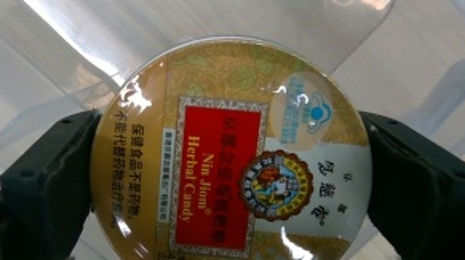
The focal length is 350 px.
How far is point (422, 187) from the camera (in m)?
0.06
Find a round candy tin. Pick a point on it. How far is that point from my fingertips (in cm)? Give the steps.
Where the fingertips would meet: pixel (221, 130), depth ≈ 11.2 cm
Round candy tin: pixel (230, 158), depth ≈ 6.9 cm
Ahead = object depth - fingertip depth = 6.9 - 11.2 = -4.3 cm
Right of the fingertips ≈ -0.2 cm
Down from the fingertips ≈ 0.3 cm
Distance = sqrt(ahead^2 + right^2 + down^2) = sqrt((-4.3)^2 + (-0.2)^2 + 0.3^2) = 4.3 cm
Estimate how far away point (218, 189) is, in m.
0.07
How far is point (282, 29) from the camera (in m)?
0.19
